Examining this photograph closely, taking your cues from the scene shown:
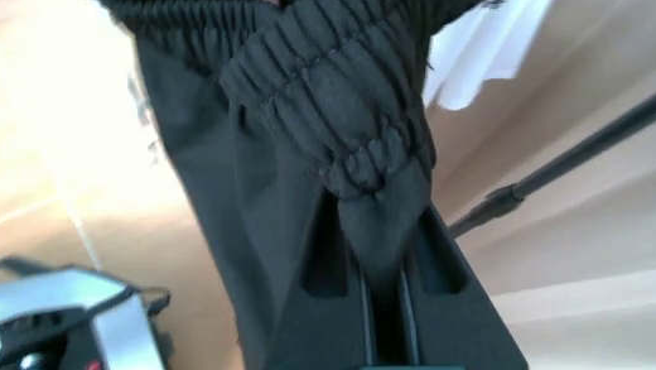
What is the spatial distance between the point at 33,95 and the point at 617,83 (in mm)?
1568

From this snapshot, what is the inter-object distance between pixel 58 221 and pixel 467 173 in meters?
1.15

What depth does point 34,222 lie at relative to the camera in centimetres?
117.4

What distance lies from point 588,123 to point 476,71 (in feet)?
0.64

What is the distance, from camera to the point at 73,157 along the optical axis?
4.172 feet

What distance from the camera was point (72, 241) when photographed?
1.18m

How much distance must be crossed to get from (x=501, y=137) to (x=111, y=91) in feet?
4.08

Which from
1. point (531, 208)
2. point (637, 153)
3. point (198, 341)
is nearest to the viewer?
point (637, 153)

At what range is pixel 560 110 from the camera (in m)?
0.68

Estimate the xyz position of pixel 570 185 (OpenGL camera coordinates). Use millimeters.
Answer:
(430, 0, -706)

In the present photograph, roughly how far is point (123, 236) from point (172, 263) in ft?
0.54

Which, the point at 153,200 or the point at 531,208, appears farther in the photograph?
the point at 153,200

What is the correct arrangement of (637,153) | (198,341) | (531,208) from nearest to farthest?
(637,153) < (531,208) < (198,341)

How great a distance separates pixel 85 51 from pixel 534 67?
1.43m

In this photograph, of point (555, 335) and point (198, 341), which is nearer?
point (555, 335)

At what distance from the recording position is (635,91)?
22.08 inches

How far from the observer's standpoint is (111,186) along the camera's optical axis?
1265mm

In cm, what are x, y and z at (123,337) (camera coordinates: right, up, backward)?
(-44.8, -33.4, -89.2)

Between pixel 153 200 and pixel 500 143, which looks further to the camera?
pixel 153 200

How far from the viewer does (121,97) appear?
1.38 m

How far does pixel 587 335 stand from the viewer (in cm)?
80.2

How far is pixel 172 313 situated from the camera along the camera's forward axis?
1168mm

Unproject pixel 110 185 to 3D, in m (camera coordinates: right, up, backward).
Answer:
(-0.674, 0.000, -1.265)
